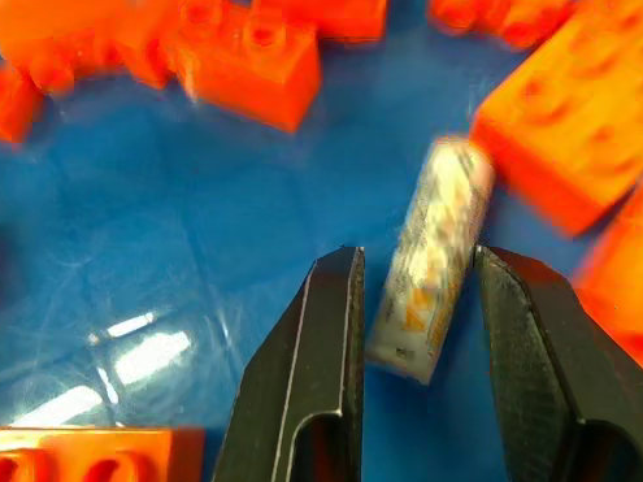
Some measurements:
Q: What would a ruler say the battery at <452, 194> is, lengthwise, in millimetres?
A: Approximately 51 millimetres
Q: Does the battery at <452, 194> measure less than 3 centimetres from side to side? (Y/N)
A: Y
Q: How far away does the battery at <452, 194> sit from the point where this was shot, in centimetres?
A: Approximately 10.7 centimetres
